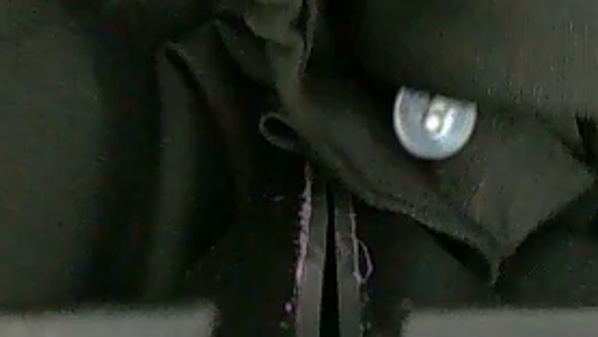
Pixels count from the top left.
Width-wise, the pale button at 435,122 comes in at 1.0 cm.
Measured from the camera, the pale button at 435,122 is 10.9 cm away.
